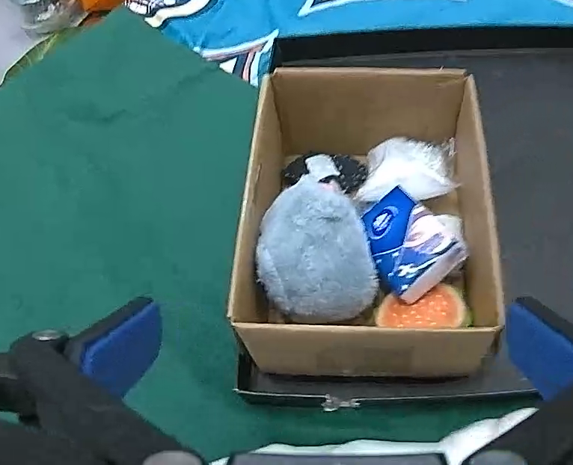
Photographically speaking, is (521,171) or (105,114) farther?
(105,114)

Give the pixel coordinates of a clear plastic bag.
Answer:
[415, 165]

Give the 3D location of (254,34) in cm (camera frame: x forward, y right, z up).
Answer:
(53.4, -3.4, 19.7)

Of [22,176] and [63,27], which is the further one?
[63,27]

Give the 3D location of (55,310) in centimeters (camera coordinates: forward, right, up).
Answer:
(41.1, -18.2, -6.4)

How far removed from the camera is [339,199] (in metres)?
0.32

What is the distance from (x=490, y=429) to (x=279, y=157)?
0.24 m

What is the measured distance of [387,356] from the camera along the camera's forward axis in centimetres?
29.6

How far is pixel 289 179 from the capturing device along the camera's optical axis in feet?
1.35

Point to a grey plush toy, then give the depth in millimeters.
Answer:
(318, 259), 306 millimeters

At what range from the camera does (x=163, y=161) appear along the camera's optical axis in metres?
0.47

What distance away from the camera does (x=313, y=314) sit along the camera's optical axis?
31.6 centimetres

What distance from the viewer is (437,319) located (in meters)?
0.32

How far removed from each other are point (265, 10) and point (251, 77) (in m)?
0.10

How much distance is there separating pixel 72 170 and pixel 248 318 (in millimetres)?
266

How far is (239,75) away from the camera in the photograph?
1.670 feet

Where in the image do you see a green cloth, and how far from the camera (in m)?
(7, 180), 0.483 m

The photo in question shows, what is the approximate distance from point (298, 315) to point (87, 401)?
0.806ft

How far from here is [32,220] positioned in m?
0.46

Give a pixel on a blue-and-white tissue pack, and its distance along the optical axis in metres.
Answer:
[411, 244], 0.324 metres

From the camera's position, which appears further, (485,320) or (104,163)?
(104,163)

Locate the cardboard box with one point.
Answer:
(364, 217)

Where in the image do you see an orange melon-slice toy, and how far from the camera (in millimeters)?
[423,309], 326 millimeters
